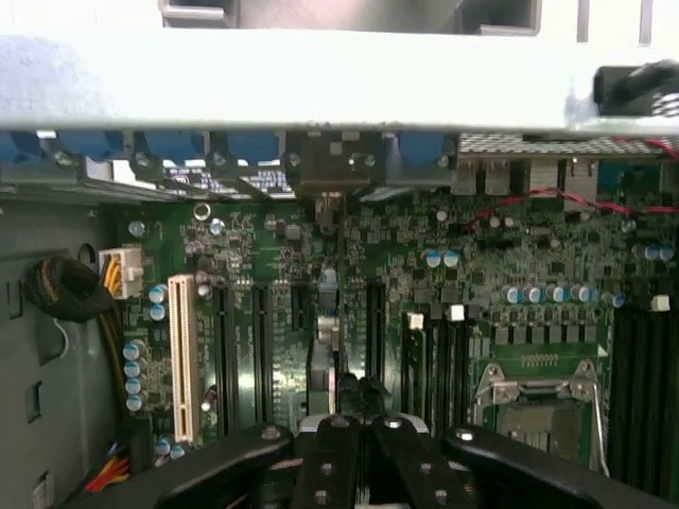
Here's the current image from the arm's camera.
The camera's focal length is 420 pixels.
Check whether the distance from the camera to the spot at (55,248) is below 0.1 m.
no
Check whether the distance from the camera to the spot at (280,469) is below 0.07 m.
no
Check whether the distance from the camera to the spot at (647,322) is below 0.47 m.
yes
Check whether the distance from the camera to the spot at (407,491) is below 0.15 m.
yes
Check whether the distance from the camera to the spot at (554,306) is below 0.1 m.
no
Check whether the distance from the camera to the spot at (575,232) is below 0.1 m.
no
